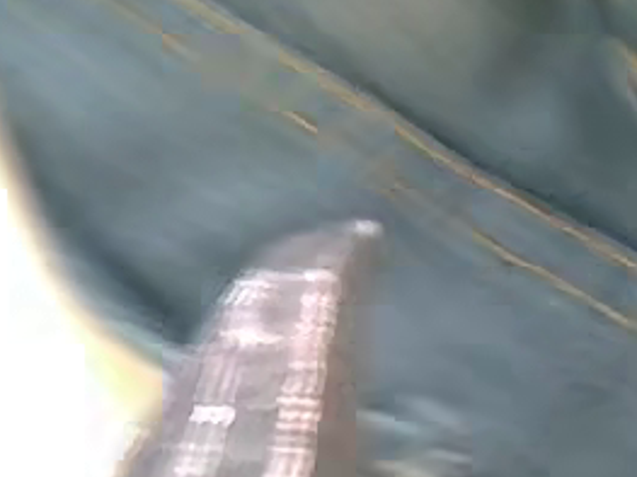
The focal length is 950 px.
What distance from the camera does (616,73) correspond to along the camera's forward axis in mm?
121

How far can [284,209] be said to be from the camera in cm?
14.0

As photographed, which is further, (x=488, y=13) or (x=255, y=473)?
(x=488, y=13)

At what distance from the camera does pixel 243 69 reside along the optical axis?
0.142m

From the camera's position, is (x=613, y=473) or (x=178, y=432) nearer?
(x=178, y=432)

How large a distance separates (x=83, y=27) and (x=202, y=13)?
0.019m

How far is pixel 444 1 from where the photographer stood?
0.131 m

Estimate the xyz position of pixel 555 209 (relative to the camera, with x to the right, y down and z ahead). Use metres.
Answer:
(0.032, -0.004, 0.126)

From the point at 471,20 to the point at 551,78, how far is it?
14mm

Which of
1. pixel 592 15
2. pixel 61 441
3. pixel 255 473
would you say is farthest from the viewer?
pixel 61 441

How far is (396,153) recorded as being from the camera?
0.440ft

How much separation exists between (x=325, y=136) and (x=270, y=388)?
75 mm

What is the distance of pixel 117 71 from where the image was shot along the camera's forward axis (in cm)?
14.8

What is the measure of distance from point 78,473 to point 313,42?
8.2cm

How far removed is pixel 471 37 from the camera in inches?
5.11

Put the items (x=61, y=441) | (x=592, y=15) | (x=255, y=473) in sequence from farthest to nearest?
(x=61, y=441) → (x=592, y=15) → (x=255, y=473)

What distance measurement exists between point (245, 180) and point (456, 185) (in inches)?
1.25

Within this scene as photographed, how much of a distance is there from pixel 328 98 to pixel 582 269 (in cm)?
4.4

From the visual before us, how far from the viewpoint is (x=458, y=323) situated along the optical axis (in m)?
0.128

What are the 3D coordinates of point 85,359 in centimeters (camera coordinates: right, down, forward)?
(-3.9, 2.1, 17.4)

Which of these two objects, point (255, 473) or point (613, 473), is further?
point (613, 473)

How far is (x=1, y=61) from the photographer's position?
154 mm

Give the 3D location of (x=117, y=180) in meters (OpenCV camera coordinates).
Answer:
(-0.029, -0.009, 0.148)
